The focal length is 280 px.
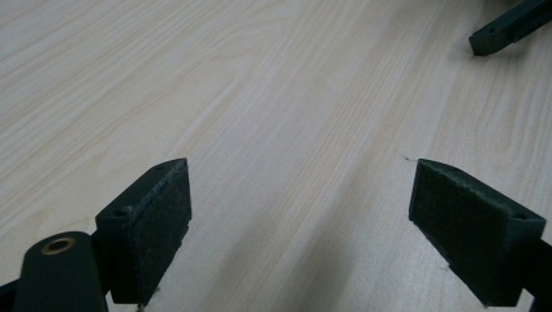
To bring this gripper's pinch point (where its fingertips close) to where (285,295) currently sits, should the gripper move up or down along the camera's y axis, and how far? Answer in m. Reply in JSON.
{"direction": "down", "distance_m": 0.053}

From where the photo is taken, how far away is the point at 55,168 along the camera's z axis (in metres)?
0.149

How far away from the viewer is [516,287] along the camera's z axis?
2.56 inches

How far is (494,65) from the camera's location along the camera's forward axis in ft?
0.637

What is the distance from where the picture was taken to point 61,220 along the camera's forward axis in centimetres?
13.6

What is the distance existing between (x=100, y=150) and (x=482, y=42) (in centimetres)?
24.4

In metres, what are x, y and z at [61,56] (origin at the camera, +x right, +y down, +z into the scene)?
(-0.146, -0.068, 0.191)

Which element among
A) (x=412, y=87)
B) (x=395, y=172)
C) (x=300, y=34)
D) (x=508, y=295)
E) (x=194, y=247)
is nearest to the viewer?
(x=508, y=295)

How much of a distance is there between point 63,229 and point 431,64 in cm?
23.8

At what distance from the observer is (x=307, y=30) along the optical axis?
209 mm

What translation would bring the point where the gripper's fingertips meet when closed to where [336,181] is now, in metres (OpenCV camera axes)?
(0.022, 0.006, 0.035)

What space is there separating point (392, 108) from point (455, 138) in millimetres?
39

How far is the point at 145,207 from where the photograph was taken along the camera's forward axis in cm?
6.8

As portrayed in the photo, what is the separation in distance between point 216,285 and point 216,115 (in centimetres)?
9.3

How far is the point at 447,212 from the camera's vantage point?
0.079m

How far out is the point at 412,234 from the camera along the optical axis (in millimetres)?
136

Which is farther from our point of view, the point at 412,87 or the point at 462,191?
the point at 412,87

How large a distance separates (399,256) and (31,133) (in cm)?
20.7

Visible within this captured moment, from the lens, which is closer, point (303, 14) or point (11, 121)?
point (11, 121)

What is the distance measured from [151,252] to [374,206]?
0.108 m

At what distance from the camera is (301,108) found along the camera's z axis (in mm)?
172

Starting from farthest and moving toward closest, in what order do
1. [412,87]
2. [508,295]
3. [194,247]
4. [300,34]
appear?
[300,34] > [412,87] > [194,247] > [508,295]

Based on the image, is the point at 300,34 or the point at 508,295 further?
the point at 300,34

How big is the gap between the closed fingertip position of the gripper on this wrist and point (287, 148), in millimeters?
46

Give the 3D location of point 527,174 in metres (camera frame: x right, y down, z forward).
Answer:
(0.137, 0.010, 0.153)

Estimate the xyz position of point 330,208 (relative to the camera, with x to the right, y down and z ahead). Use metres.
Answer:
(0.027, 0.026, 0.141)

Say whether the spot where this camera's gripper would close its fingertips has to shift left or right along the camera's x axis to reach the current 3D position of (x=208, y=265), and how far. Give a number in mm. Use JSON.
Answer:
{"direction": "left", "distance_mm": 40}
